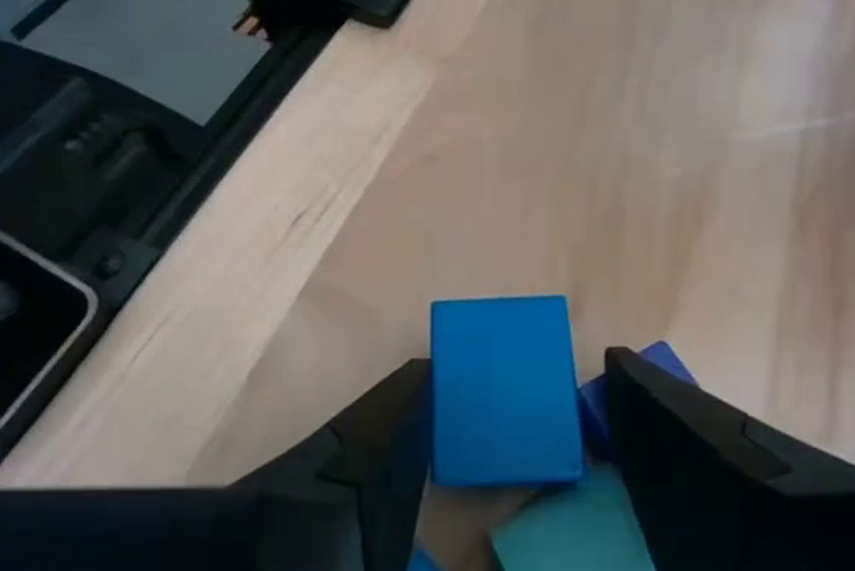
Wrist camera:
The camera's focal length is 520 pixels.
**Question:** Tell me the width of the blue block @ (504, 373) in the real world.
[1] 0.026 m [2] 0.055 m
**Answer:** [1] 0.026 m

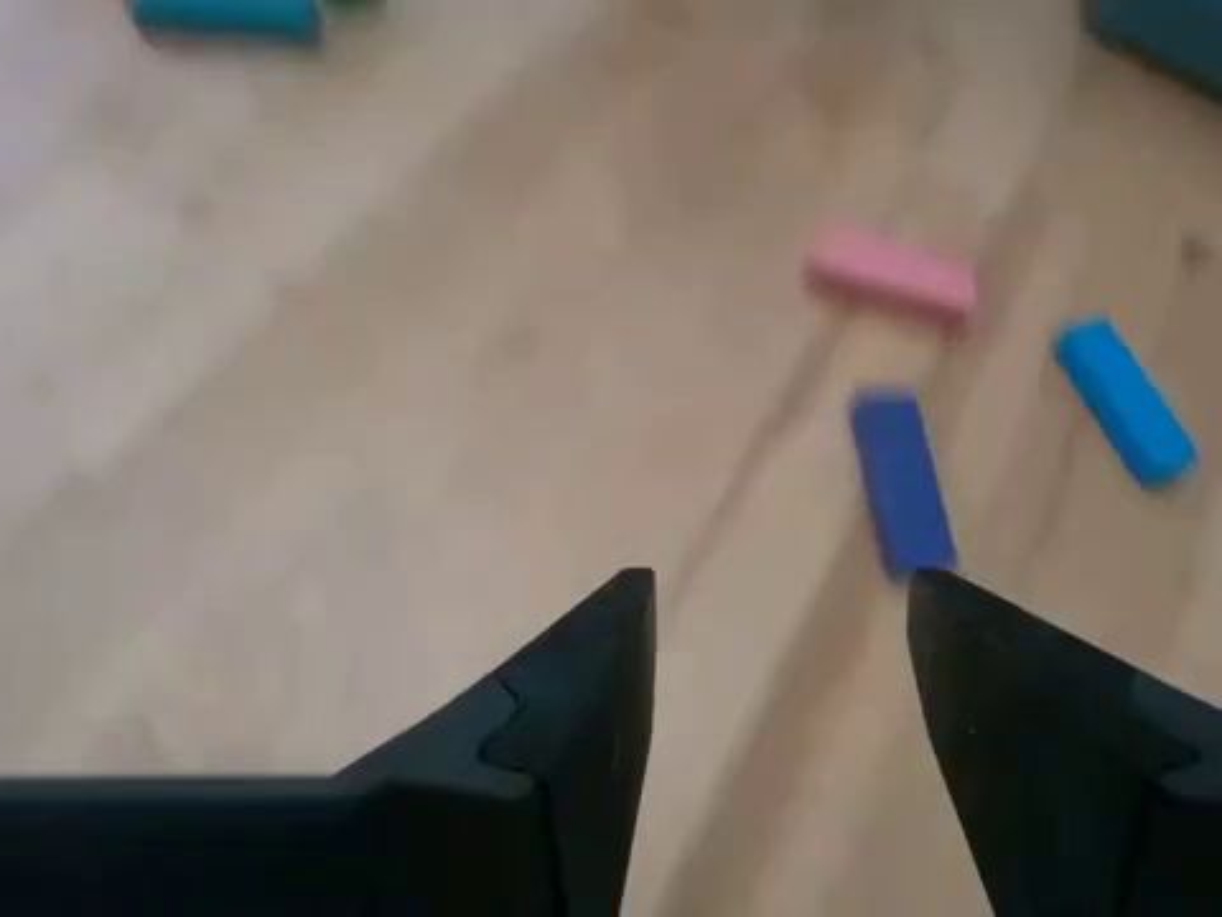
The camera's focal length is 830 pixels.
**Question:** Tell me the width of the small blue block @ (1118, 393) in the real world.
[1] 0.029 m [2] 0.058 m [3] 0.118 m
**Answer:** [1] 0.029 m

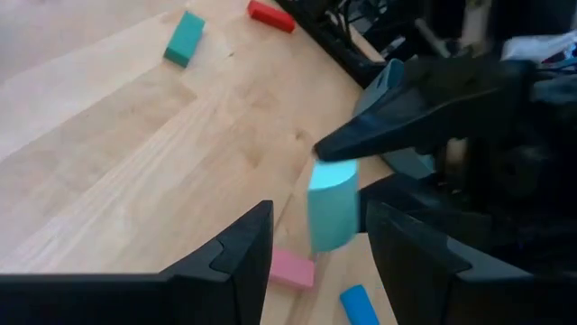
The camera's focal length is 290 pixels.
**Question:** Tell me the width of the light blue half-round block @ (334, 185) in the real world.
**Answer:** 0.020 m

